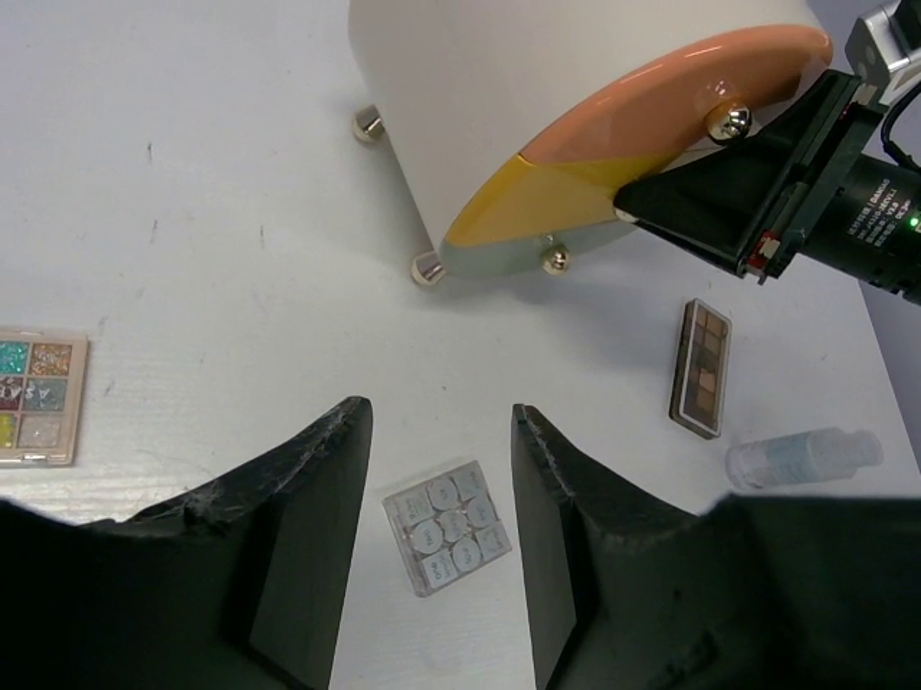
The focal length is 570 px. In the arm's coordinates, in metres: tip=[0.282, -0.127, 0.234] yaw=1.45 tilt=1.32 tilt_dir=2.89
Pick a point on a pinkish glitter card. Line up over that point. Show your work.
Pinkish glitter card: pixel (39, 396)
Spot straight below the gripper: (276, 507)
Gap right in the image ~ -0.127 m
Gap up in the image ~ 0.046 m
Image right, in the arm's axes = (cos(yaw), sin(yaw)) = (cos(1.45), sin(1.45)) = (0.121, 0.993)
Image up, in the arm's axes = (-sin(yaw), cos(yaw)) = (-0.993, 0.121)
Move = gap right * image right + gap up * image up = -0.127 * (0.121, 0.993) + 0.046 * (-0.993, 0.121) = (-0.061, -0.121) m
Target = tip + move = (0.282, -0.127) + (-0.061, -0.121) = (0.221, -0.248) m
Distance to move = sqrt((-0.061)**2 + (-0.121)**2) = 0.136 m
Lined up before moving (within 0.02 m)? 0.136 >= 0.02, so no
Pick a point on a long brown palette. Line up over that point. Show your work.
Long brown palette: pixel (701, 364)
Spot straight below the gripper: (276, 507)
Gap right in the image ~ 0.359 m
Gap up in the image ~ 0.151 m
Image right, in the arm's axes = (cos(yaw), sin(yaw)) = (cos(1.45), sin(1.45)) = (0.121, 0.993)
Image up, in the arm's axes = (-sin(yaw), cos(yaw)) = (-0.993, 0.121)
Move = gap right * image right + gap up * image up = 0.359 * (0.121, 0.993) + 0.151 * (-0.993, 0.121) = (-0.107, 0.375) m
Target = tip + move = (0.282, -0.127) + (-0.107, 0.375) = (0.175, 0.248) m
Distance to move = sqrt((-0.107)**2 + 0.375**2) = 0.390 m
Lined up before moving (within 0.02 m)? 0.390 >= 0.02, so no
